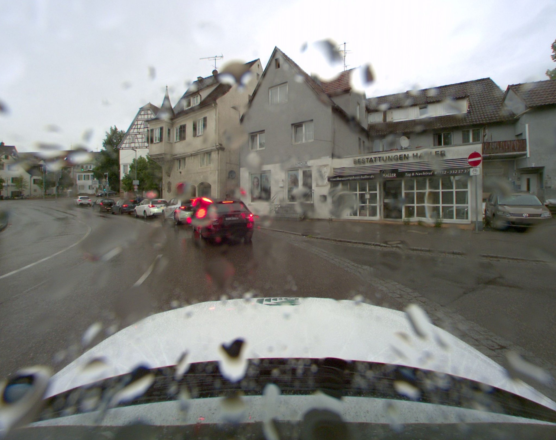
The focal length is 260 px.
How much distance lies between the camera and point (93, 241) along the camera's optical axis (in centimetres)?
975

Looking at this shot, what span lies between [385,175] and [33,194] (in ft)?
280

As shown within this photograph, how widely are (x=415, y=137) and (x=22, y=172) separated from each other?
3363 inches

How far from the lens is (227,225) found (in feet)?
27.2

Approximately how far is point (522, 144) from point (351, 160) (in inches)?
518

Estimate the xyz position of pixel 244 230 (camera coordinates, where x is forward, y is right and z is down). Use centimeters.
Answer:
(844, -109, 32)

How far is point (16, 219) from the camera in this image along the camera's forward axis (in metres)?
19.5

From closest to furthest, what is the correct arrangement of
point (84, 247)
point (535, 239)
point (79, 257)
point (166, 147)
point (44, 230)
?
point (79, 257)
point (84, 247)
point (535, 239)
point (44, 230)
point (166, 147)

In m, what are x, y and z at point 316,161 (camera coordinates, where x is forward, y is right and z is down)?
(16.16, 2.41, -3.62)

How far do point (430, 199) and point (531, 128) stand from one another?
12068mm

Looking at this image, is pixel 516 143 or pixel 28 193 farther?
pixel 28 193

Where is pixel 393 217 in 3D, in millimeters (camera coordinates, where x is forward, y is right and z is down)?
(16074, 7016, -179)

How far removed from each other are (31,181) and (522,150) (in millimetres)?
91960

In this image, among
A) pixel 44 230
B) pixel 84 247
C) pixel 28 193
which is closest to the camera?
pixel 84 247

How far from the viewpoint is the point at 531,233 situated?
10685 mm

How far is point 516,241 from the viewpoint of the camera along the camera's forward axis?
29.6ft

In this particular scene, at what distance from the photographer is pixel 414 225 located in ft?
41.1

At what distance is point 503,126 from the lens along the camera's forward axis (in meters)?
19.3

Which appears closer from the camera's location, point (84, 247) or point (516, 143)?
point (84, 247)

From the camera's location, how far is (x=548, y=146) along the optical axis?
57.4 ft

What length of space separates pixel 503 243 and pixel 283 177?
12.0 metres

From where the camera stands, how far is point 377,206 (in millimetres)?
13877

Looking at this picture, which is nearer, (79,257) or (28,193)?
(79,257)
